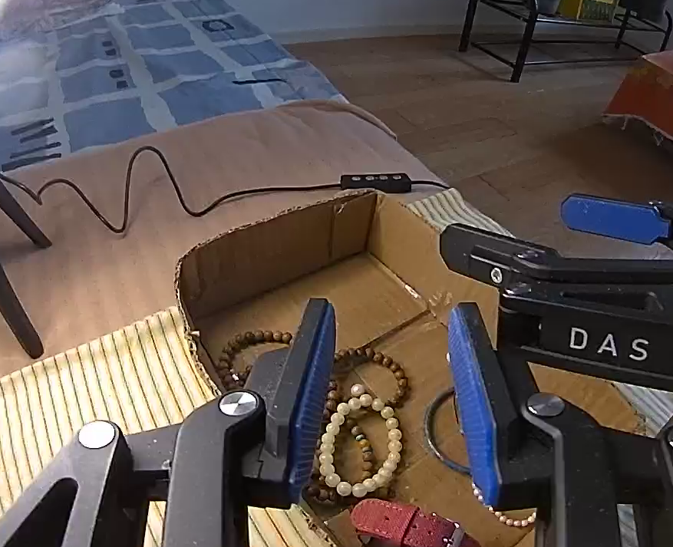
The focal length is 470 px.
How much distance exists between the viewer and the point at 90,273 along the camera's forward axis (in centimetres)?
35.6

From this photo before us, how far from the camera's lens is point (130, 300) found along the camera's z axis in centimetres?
34.1

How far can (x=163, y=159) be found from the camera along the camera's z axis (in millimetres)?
452

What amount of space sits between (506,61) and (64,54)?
159.1 cm

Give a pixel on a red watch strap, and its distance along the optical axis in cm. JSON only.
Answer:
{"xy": [414, 530], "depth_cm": 18.4}

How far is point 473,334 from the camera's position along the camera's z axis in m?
0.104

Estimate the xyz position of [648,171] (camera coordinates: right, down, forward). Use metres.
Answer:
(0.976, -0.290, 1.232)

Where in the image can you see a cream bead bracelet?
[358, 444]

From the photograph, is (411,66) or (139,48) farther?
(411,66)

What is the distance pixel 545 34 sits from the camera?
2.037 meters

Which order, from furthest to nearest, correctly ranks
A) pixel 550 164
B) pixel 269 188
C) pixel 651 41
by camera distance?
pixel 651 41 → pixel 550 164 → pixel 269 188

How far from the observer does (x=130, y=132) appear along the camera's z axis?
1.715ft

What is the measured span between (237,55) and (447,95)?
924 millimetres

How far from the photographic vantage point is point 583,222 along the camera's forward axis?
214 millimetres

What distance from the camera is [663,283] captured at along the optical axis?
0.371 ft

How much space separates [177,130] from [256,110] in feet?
0.351

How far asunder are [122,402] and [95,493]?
0.241 m

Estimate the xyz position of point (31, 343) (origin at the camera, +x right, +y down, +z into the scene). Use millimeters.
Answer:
(-225, 60, 295)

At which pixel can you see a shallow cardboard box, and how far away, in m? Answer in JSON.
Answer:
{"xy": [265, 252], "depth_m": 0.327}

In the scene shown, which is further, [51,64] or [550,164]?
[550,164]
